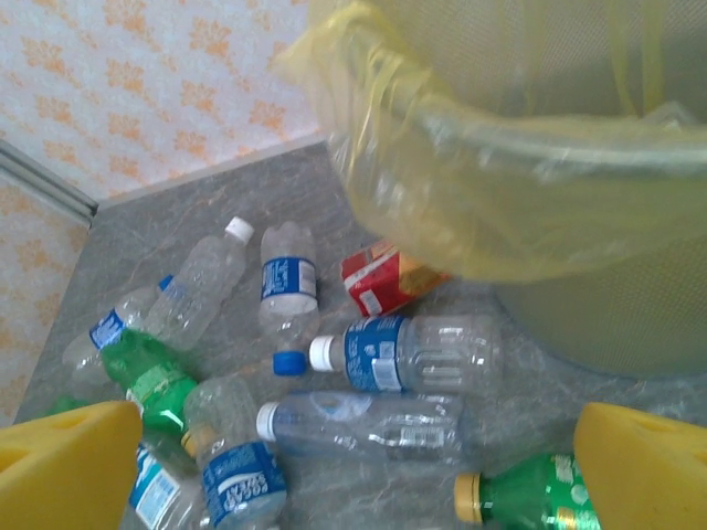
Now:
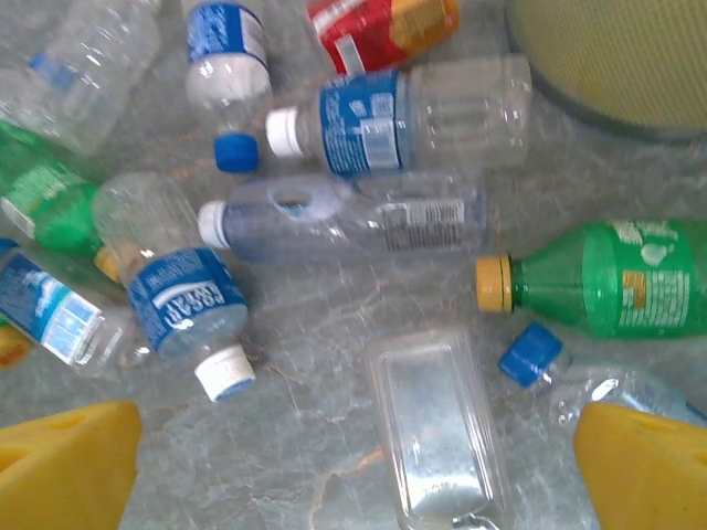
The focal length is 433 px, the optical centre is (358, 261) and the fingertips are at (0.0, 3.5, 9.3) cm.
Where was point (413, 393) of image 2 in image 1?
out of view
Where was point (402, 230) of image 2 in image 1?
[398, 448]
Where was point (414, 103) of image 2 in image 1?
[409, 348]
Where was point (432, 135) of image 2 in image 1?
[422, 372]
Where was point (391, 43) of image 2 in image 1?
[400, 292]
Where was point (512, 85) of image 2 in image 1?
[475, 342]
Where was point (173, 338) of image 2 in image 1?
[228, 518]
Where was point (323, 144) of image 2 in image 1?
[346, 371]
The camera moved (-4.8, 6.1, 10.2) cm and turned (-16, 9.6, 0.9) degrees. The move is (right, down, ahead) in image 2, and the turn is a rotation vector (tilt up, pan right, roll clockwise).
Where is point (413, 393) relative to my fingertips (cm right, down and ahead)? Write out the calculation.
In image 1: out of view, so can't triangulate
Depth ≈ 21.2 cm
Right of the camera = (x − centre x) × depth ÷ focal length = (413 − 358) × 21.2 ÷ 433 = 2.7 cm
Down from the camera = (y − centre y) × depth ÷ focal length = (393 − 261) × 21.2 ÷ 433 = 6.5 cm
From the fingertips = (right, down, depth) − fingertips = (2.7, 6.5, 21.2) − (0.0, 3.5, 9.3) = (2.7, 3.0, 11.9) cm
Is that point where the fingertips would close? no
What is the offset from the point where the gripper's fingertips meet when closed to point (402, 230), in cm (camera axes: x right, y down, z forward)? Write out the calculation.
In image 1: (398, 448)
Lens distortion: small
Without the rotation = (398, 448) rotated by (16, -9.6, -0.9) degrees = (326, 316)
Shift in y = 316 − 230 = 86 px
Pixels from centre = 316 − 261 = 55 px
Depth = (focal length × move down − pixels from centre × move ahead) ÷ shift = (433 × 6.1 − 55 × 10.2) ÷ 86 = (2641.3 − 561) ÷ 86 = 2080.3 ÷ 86 = 24.2 cm
Right of the camera = (x − centre x) × depth ÷ focal length = (402 − 358) × 24.2 ÷ 433 = 2.5 cm
Down from the camera = (y − centre y) × depth ÷ focal length = (230 − 261) × 24.2 ÷ 433 = -1.7 cm
From the fingertips = (right, down, depth) − fingertips = (2.5, -1.7, 24.2) − (0.0, 3.5, 9.3) = (2.5, -5.2, 14.9) cm
Is that point where the fingertips would close? no
